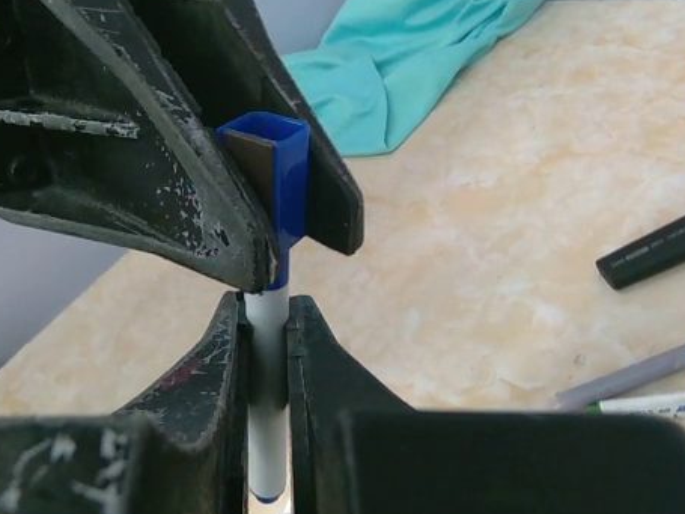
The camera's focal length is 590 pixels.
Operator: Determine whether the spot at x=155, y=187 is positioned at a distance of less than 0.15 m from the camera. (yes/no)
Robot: yes
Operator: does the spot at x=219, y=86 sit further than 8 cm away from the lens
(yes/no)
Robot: yes
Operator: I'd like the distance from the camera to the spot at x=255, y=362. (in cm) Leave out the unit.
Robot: 9.7
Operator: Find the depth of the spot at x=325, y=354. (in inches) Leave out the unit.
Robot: 4.0
